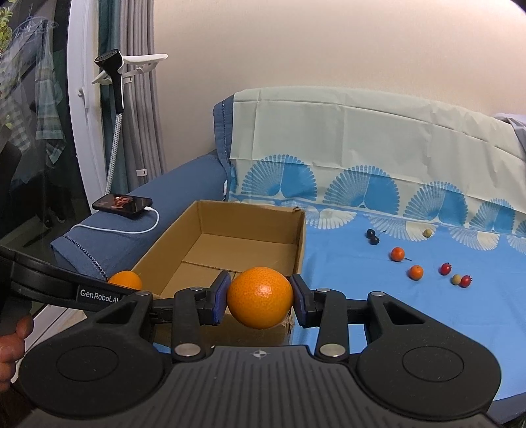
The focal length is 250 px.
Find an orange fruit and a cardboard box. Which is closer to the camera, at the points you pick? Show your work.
Orange fruit: pixel (260, 298), depth ~ 11.3 cm
Cardboard box: pixel (214, 236), depth ~ 66.4 cm
Comparison: 11.3 < 66.4
Closer: orange fruit
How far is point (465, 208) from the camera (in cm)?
67.4
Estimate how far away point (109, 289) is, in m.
0.13
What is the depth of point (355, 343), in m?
0.39
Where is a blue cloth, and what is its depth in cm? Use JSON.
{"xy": [200, 178], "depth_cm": 76.3}
